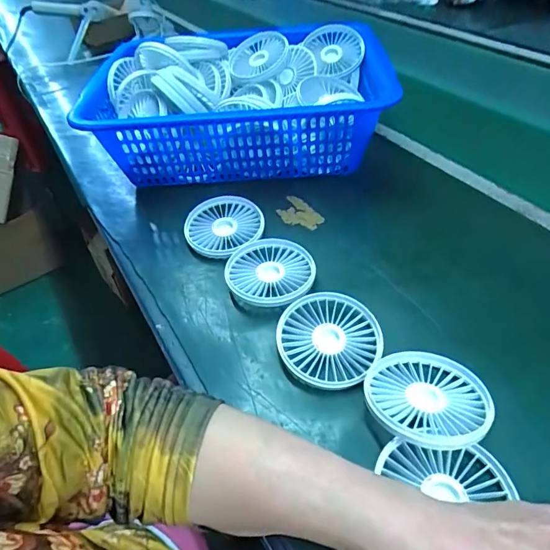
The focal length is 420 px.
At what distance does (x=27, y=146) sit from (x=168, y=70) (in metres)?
1.18

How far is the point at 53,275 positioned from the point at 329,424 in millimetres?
1368

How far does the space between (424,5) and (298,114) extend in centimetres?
98.0

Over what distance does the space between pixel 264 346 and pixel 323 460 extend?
14.1cm

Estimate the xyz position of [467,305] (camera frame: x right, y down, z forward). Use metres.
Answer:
(0.179, 0.028, 0.390)

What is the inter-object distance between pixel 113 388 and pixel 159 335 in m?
0.13

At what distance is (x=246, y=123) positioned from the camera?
1.578ft

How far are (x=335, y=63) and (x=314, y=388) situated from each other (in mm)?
493

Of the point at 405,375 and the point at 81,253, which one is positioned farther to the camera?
the point at 81,253

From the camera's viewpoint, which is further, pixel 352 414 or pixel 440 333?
pixel 440 333

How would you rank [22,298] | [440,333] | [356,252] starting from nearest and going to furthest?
[440,333]
[356,252]
[22,298]

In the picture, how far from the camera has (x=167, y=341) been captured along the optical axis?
389 mm

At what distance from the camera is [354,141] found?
51.9 centimetres

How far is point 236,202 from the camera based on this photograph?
507 millimetres

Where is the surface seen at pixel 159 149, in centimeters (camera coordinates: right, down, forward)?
(-14.0, -15.2, 50.9)

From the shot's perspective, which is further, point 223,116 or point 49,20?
point 49,20

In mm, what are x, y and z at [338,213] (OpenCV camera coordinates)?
(79, -76, 522)

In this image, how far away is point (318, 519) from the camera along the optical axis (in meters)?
0.22

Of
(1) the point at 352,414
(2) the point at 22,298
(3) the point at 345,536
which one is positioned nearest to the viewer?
(3) the point at 345,536

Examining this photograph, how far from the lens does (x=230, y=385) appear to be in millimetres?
351

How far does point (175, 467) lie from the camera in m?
0.25

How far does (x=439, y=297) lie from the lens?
0.40 metres

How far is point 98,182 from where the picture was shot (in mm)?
562
